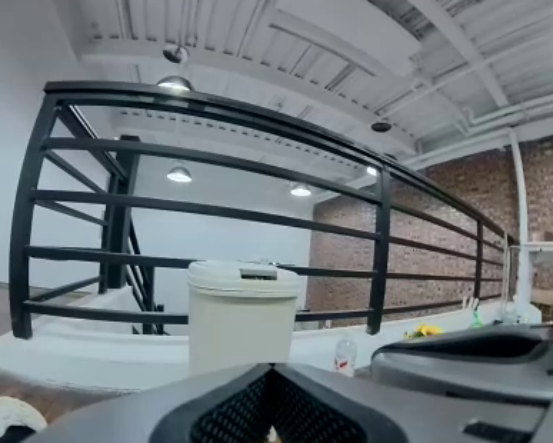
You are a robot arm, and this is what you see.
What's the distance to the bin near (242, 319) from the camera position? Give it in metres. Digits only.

0.33

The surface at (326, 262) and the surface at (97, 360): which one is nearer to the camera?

surface at (97, 360)

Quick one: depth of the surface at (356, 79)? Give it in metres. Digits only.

2.61

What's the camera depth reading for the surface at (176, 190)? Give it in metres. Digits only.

4.31

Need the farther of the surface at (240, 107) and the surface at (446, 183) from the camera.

surface at (446, 183)

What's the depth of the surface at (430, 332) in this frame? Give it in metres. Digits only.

0.82

